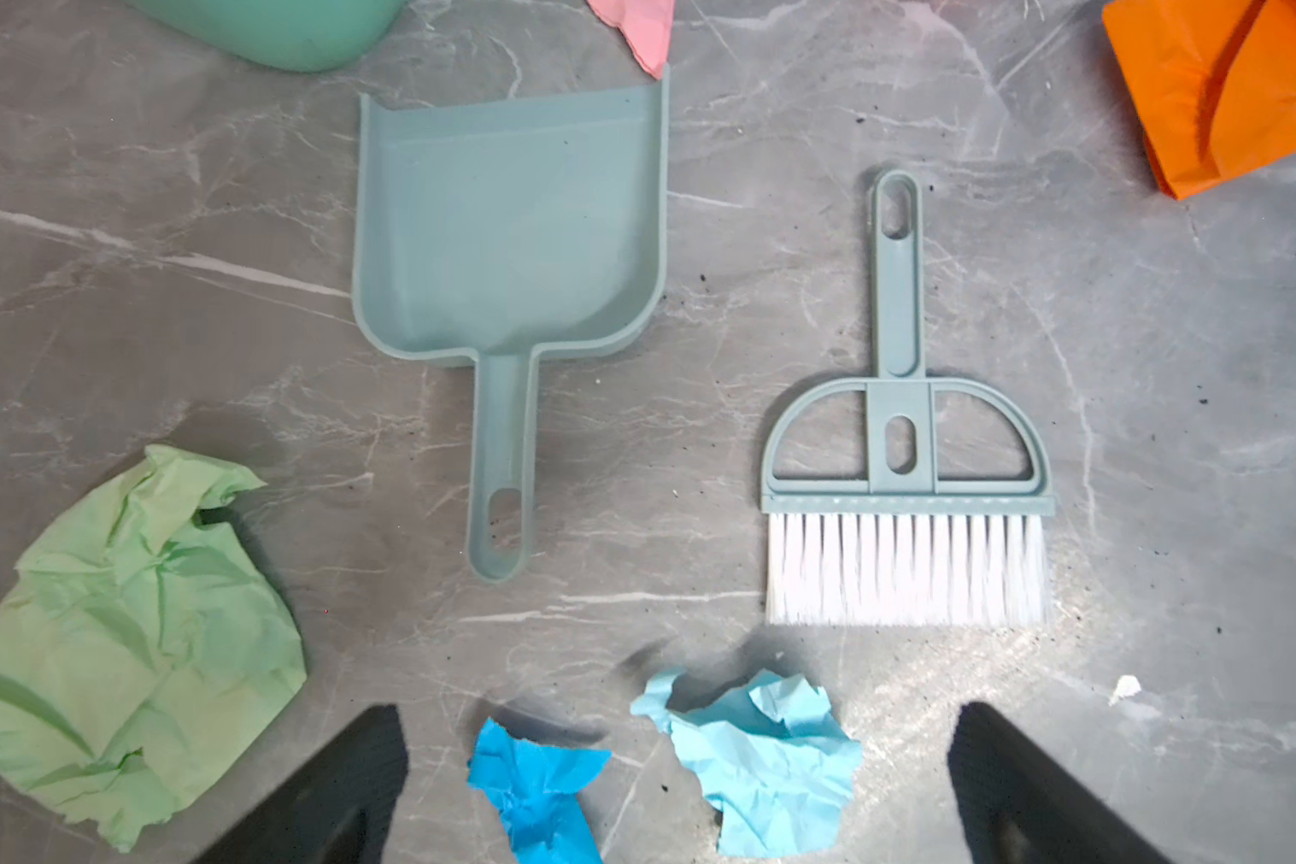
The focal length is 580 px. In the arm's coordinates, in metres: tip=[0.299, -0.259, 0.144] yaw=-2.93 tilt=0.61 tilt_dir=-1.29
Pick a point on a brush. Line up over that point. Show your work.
Brush: pixel (902, 475)
Where the gripper would land: (689, 601)
Offset right in the image ≈ 0.084 m
Offset up in the image ≈ 0.044 m
Image right, in the arm's axes = (cos(yaw), sin(yaw)) = (cos(-2.93), sin(-2.93)) = (-0.978, -0.210)
Image up, in the arm's axes = (-sin(yaw), cos(yaw)) = (0.210, -0.978)
Move = offset right × image right + offset up × image up = 0.084 × (-0.978, -0.210) + 0.044 × (0.210, -0.978) = (-0.073, -0.061) m
New position = tip + move = (0.299, -0.259) + (-0.073, -0.061) = (0.226, -0.320) m
Length of the move = √((-0.073)² + (-0.061)²) = 0.095 m
Lined up before moving (within 0.02 m)? 0.095 ≥ 0.02, so no
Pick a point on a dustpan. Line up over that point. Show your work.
Dustpan: pixel (508, 218)
Where the gripper would land: (689, 601)
Offset right in the image ≈ -0.075 m
Offset up in the image ≈ 0.147 m
Image right, in the arm's axes = (cos(yaw), sin(yaw)) = (cos(-2.93), sin(-2.93)) = (-0.978, -0.210)
Image up, in the arm's axes = (-sin(yaw), cos(yaw)) = (0.210, -0.978)
Move = offset right × image right + offset up × image up = -0.075 × (-0.978, -0.210) + 0.147 × (0.210, -0.978) = (0.104, -0.128) m
New position = tip + move = (0.299, -0.259) + (0.104, -0.128) = (0.403, -0.387) m
Length of the move = √(0.104² + (-0.128)²) = 0.165 m
Lined up before moving (within 0.02 m)? 0.165 ≥ 0.02, so no
